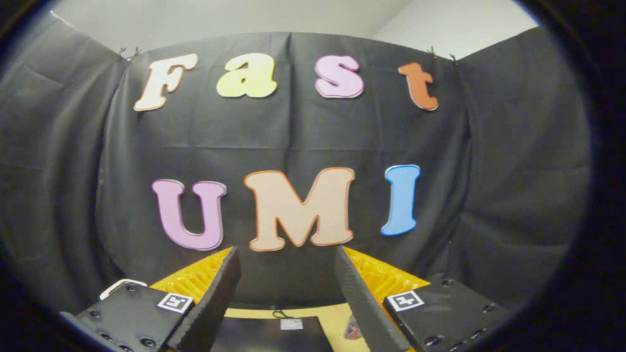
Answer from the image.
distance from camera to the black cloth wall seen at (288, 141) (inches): 26.2
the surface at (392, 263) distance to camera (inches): 28.0
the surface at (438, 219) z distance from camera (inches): 29.6
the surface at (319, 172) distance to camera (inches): 26.4
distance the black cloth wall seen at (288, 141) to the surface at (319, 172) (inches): 6.1
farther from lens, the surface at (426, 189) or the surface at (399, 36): surface at (399, 36)
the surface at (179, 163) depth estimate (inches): 24.4
